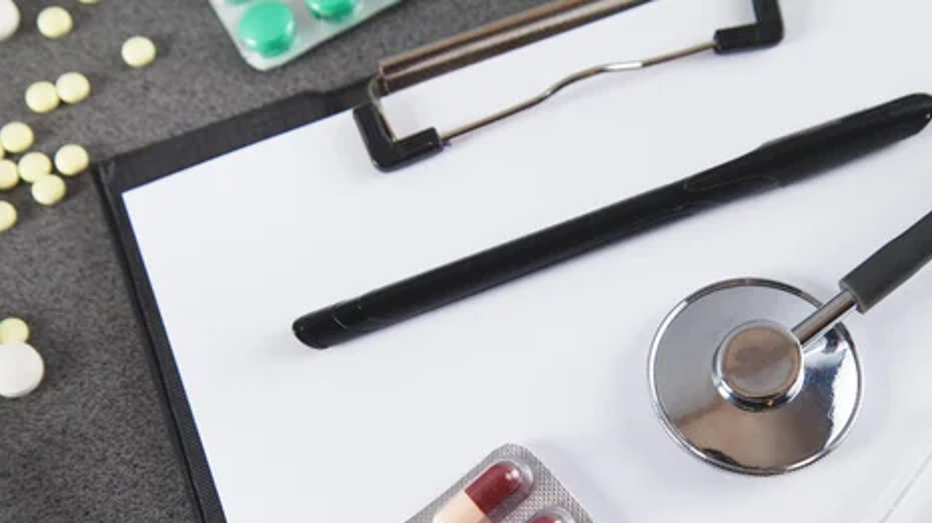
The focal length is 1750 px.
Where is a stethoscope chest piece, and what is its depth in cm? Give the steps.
Pixel: (752, 379)
Edges: (658, 333), (852, 423)
Apparent span = sqrt((852 - 658)^2 + (423 - 333)^2) = 214 px
Actual span ≈ 4.4 cm
Distance = focal length * actual span / apparent span = 1750 * 4.4 / 214 = 36.0 cm
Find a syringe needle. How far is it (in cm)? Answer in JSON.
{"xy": [914, 473], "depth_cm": 35.6}
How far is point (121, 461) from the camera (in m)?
0.396
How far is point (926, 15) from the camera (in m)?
0.389
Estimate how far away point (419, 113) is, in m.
0.390
